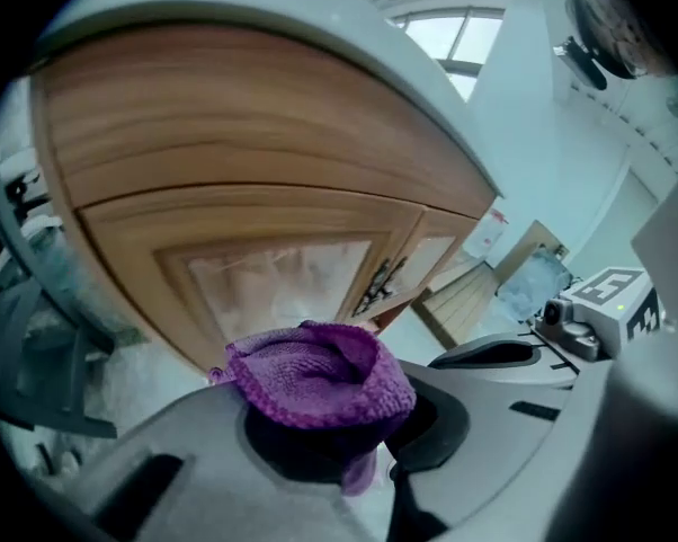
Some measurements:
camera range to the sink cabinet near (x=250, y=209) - 9.4 cm.
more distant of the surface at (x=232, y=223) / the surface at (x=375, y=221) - The surface at (x=375, y=221).
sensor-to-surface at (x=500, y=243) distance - 181.8 cm.
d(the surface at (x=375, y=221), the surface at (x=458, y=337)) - 104.8 cm.
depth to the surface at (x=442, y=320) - 89.7 cm.
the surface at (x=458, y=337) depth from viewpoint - 83.8 cm.
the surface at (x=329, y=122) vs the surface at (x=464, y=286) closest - The surface at (x=329, y=122).
